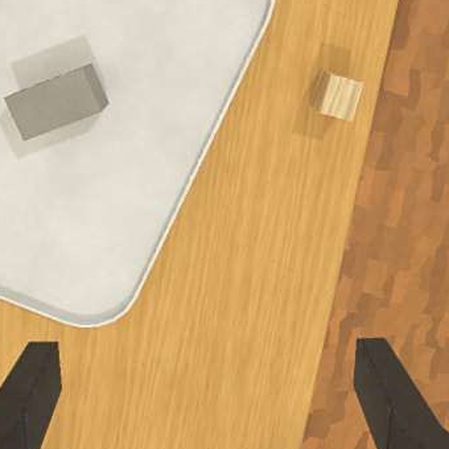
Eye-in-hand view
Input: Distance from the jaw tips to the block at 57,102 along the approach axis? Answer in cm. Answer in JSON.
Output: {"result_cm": 25.4}
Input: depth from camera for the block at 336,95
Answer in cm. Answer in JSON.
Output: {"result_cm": 37.8}
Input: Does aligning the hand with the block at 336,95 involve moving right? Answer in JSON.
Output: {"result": true}
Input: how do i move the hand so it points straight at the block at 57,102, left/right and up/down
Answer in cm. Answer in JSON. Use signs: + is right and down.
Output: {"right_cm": -9.6, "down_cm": -1.1}
